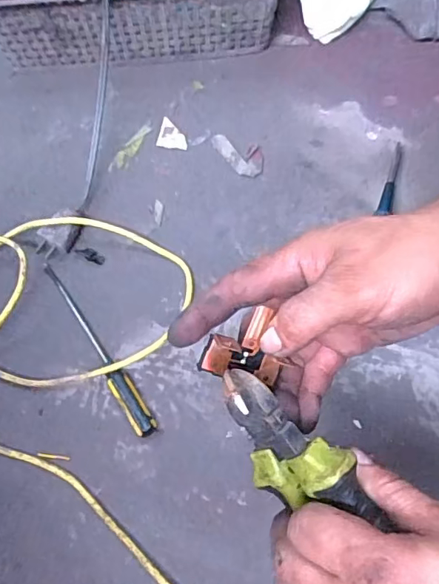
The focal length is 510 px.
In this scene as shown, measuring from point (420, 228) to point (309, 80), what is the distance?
435 millimetres

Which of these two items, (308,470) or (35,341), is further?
(35,341)

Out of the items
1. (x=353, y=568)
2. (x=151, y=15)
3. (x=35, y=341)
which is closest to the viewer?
(x=353, y=568)

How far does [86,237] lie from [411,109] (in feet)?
1.278

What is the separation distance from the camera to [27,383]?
484mm

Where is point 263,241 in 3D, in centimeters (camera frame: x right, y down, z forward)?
(4.7, -5.1, 55.1)

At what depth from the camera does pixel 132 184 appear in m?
0.583

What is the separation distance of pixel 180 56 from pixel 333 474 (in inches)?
21.84

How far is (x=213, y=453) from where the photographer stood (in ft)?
1.483

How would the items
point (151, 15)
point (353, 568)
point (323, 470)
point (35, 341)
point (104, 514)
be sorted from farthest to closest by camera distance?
1. point (151, 15)
2. point (35, 341)
3. point (104, 514)
4. point (323, 470)
5. point (353, 568)

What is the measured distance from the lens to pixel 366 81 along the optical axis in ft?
2.043

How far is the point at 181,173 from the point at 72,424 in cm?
29.4

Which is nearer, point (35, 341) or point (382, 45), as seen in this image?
point (35, 341)

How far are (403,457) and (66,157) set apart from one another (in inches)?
18.84

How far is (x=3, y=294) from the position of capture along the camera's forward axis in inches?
21.37

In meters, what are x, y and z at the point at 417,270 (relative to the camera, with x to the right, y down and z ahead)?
(0.090, -0.009, 0.235)

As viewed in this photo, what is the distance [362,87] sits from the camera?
61.9 centimetres

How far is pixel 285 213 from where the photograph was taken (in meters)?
0.564

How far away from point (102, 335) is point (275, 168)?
259mm

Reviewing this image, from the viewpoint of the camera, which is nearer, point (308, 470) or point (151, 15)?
point (308, 470)

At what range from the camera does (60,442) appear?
0.468 meters

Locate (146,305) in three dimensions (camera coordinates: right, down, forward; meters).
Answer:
(-0.073, 0.016, 0.524)

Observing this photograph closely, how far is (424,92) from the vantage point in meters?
0.612
